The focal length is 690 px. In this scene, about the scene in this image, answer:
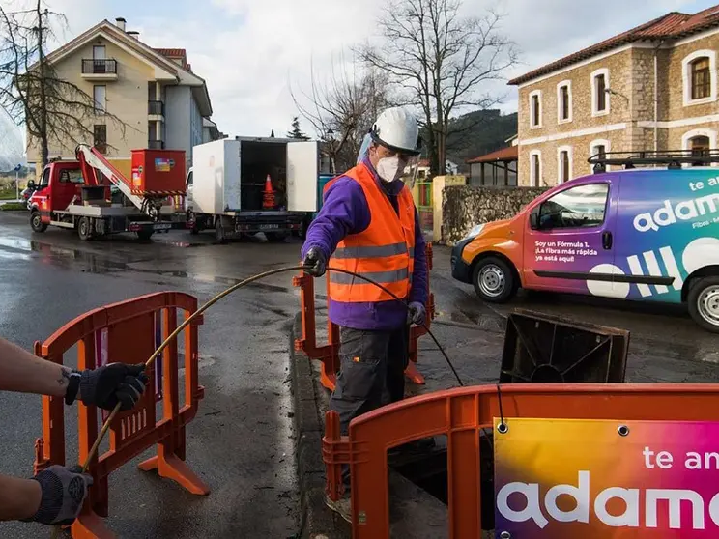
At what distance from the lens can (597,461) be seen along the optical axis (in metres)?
2.26

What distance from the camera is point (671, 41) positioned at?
32.8 metres

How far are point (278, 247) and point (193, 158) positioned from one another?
524 cm

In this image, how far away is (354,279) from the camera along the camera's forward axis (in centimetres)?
375

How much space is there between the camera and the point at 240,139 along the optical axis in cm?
2004

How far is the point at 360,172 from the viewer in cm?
375

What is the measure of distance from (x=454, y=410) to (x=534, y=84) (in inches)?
1683

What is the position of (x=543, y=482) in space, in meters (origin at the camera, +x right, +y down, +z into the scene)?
(0.61, 0.71, 2.30)

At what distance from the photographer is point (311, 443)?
4.41 metres

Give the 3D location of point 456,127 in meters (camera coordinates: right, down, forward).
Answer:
(6.69, -9.82, 47.73)

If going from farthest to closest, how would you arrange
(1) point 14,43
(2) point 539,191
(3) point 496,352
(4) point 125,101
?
(4) point 125,101
(1) point 14,43
(2) point 539,191
(3) point 496,352

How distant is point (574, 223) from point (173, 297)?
6.69 metres

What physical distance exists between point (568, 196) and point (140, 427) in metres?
7.12

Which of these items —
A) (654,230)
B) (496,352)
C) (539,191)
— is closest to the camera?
(496,352)

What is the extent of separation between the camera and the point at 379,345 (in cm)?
373

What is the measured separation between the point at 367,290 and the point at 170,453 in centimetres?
155

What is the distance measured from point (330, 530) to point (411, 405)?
1142 millimetres

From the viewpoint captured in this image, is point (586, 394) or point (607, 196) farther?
point (607, 196)

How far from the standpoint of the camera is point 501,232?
1012 centimetres

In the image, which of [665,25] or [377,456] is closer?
[377,456]

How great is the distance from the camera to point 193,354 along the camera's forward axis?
165 inches

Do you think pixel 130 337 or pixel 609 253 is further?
pixel 609 253

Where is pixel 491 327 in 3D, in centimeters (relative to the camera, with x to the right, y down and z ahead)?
(165, 73, 866)
